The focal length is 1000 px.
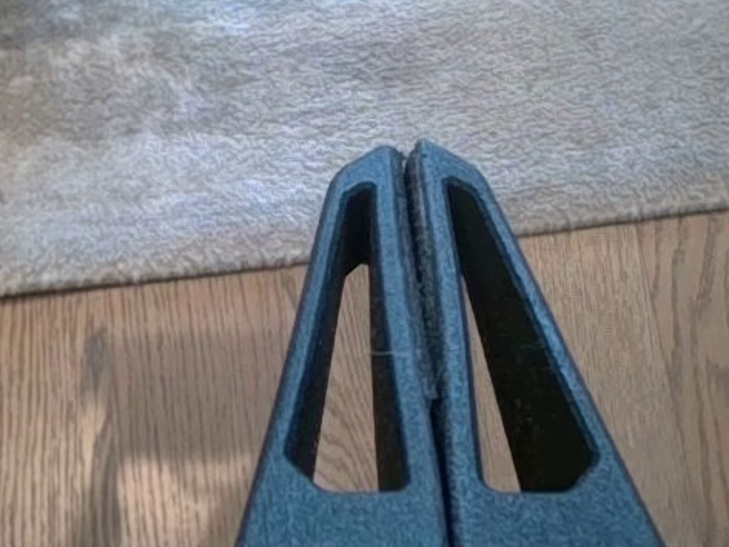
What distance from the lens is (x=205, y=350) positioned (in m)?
0.69

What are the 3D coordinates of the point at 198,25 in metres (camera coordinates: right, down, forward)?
(-0.126, -0.186, 0.738)

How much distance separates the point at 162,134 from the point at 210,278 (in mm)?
113

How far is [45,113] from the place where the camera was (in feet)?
2.37

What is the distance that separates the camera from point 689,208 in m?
0.70

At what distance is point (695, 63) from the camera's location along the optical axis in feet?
2.38

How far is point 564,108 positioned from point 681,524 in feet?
0.96

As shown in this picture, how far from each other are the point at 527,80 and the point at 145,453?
0.38 meters

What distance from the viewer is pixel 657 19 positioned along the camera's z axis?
28.86 inches

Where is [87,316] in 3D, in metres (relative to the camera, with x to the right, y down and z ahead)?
(-0.196, 0.031, 0.695)

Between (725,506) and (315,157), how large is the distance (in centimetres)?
35.7

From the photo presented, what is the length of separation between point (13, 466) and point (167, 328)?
0.452 feet

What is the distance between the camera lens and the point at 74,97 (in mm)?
726

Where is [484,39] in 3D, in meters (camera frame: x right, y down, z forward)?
(0.088, -0.172, 0.731)

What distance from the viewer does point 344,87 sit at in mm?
724

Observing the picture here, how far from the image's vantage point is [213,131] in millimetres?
718

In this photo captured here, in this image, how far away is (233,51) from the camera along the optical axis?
2.403 ft

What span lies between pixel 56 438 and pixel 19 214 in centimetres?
16.1
